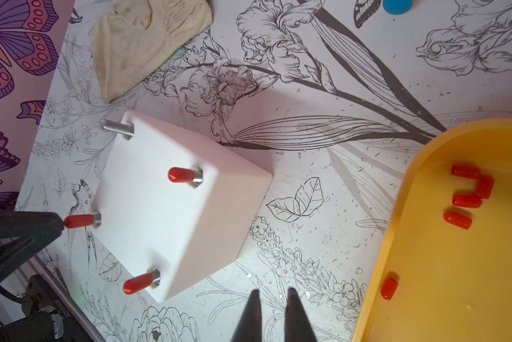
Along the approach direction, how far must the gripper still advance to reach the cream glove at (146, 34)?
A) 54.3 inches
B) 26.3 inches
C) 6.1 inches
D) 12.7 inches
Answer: D
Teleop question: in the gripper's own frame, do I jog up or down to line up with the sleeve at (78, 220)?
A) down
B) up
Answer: A
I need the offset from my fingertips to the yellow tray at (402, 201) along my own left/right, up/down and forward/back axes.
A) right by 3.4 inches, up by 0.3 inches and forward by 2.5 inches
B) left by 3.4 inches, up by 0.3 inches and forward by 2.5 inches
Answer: A
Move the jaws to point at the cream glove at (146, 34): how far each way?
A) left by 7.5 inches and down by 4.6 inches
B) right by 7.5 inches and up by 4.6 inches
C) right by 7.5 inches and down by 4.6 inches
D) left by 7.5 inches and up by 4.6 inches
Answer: D
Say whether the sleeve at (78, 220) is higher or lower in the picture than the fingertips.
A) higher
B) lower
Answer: A
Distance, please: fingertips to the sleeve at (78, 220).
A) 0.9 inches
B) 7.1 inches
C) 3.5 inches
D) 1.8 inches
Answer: B
